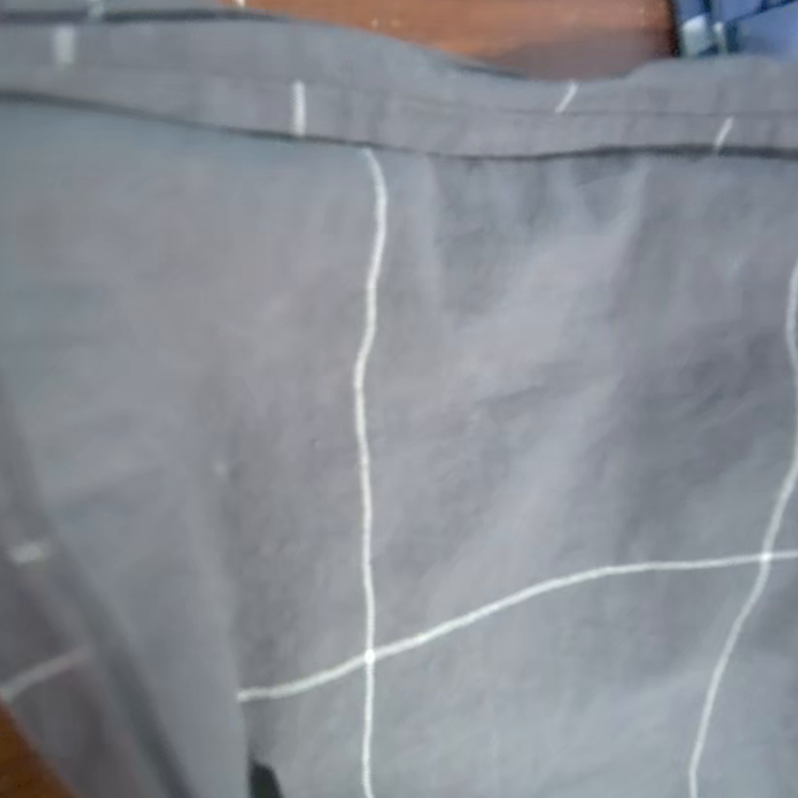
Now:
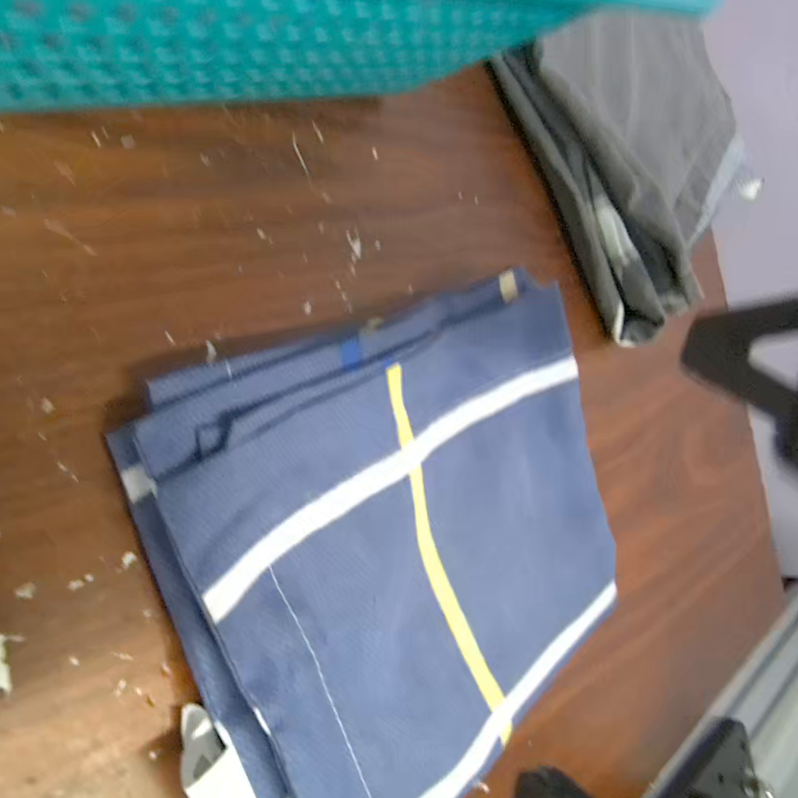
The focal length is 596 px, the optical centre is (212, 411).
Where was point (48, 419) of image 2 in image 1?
hidden
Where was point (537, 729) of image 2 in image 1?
hidden
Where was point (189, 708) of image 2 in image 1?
hidden
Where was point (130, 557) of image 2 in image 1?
hidden
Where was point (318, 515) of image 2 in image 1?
hidden
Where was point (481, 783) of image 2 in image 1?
hidden
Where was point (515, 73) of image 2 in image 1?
out of view
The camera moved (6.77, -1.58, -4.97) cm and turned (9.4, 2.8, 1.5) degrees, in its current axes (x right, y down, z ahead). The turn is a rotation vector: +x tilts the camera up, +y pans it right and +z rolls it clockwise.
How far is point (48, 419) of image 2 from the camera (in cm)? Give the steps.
Match in image 1: hidden, so can't triangulate
Depth ≈ 17.1 cm
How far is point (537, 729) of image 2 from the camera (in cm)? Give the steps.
Match in image 1: hidden, so can't triangulate
Depth ≈ 27.6 cm
